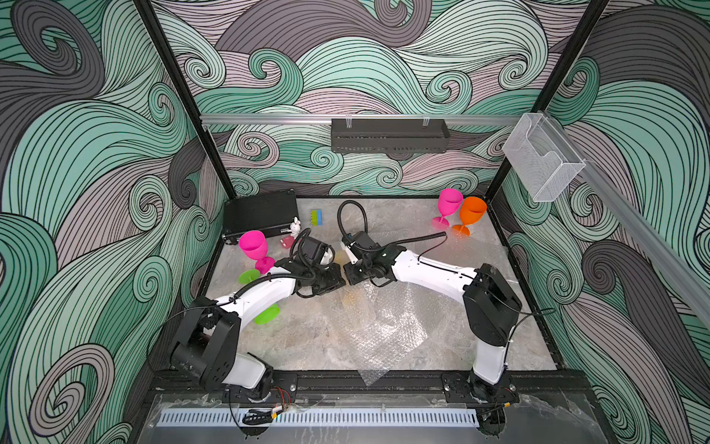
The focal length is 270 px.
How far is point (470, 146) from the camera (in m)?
1.08
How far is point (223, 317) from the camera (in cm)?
45.0
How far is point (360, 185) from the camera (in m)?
1.22
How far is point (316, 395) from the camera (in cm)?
74.3
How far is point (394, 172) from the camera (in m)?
1.19
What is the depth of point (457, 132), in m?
1.04
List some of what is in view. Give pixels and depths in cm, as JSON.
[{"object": "bubble wrapped orange glass", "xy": [473, 209], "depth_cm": 99.4}, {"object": "white slotted cable duct", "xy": [462, 416], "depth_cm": 70.8}, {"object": "black ribbed case", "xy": [273, 211], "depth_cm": 119.7}]
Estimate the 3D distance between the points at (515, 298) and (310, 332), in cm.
59.6
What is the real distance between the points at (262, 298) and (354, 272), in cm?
32.8
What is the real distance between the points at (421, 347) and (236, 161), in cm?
100.6
